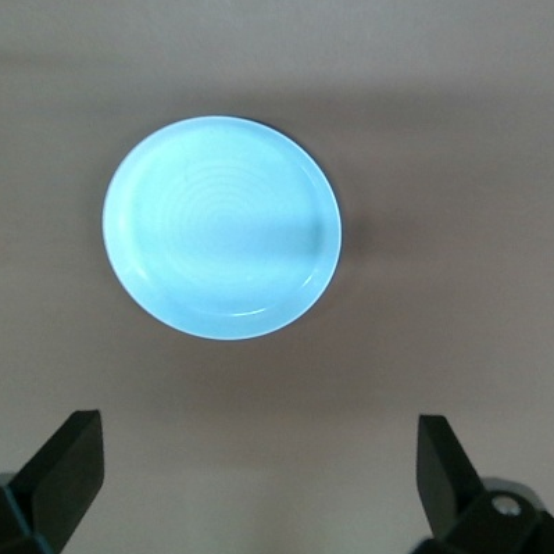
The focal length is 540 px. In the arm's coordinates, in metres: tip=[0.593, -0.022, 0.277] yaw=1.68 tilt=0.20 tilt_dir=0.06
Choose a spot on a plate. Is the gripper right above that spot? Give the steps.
Plate: at (222, 228)
Spot straight below the gripper: (286, 199)
Gap right in the picture: about -0.053 m
Gap up in the picture: about -0.024 m
Picture right, in the arm's axes = (cos(yaw), sin(yaw)) = (cos(1.68), sin(1.68)) = (-0.109, 0.994)
Picture up, in the arm's axes = (-sin(yaw), cos(yaw)) = (-0.994, -0.109)
Move = gap right * picture right + gap up * picture up = -0.053 * (-0.109, 0.994) + (-0.024) * (-0.994, -0.109) = (0.030, -0.050) m
Target = tip + move = (0.593, -0.022) + (0.030, -0.050) = (0.623, -0.072) m
Length of the move = sqrt(0.030^2 + (-0.050)^2) = 0.058 m
Lined up (within 0.02 m)? 0.058 >= 0.02, so no
